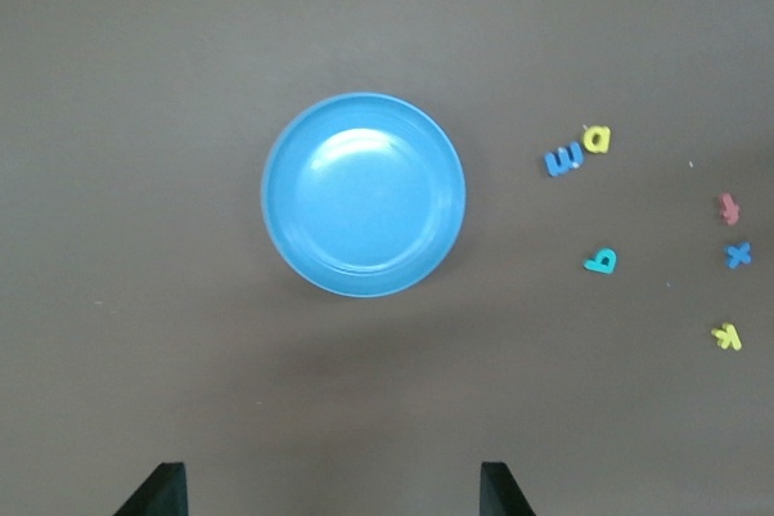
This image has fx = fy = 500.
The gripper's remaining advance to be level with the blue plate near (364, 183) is 13.7 in.
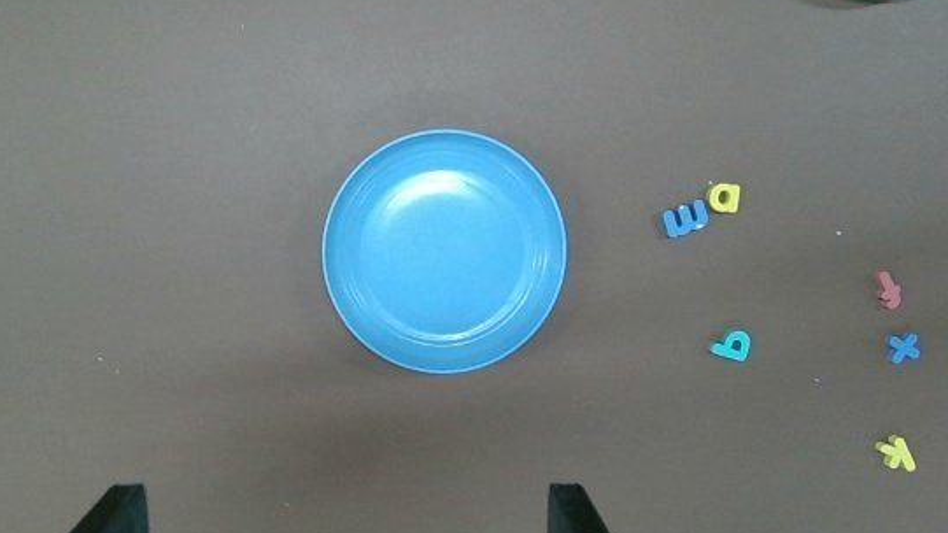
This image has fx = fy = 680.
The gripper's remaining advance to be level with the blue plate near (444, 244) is 15.9 in.
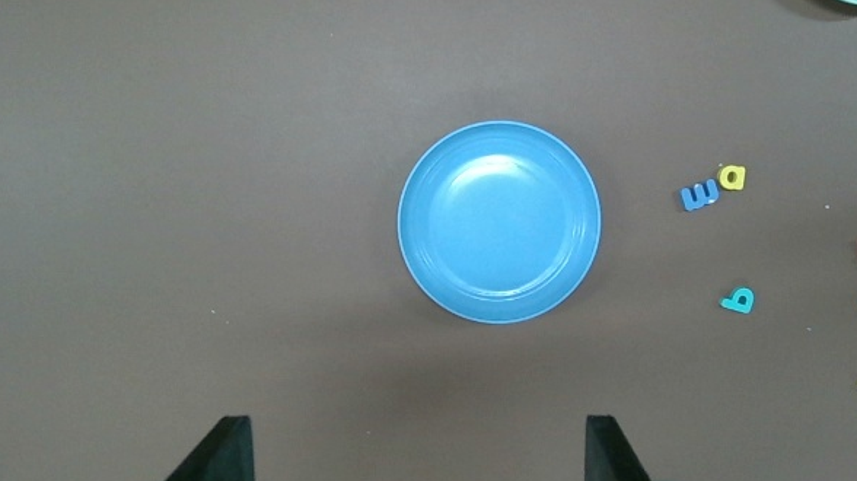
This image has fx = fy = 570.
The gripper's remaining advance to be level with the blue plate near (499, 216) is 15.9 in.
